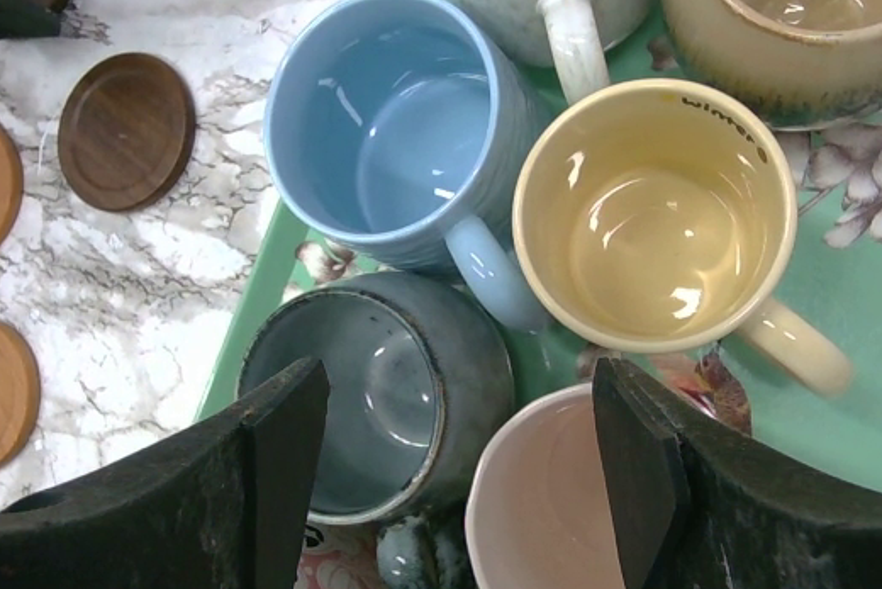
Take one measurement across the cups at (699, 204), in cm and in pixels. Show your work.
Physical size ≈ 7.6 cm
Opposite edges: (669, 350), (723, 94)
Apparent size = sqrt((723 - 669)^2 + (350 - 94)^2) = 262 px
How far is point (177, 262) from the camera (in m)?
0.36
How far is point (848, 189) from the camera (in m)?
0.27
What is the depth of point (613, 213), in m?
0.28
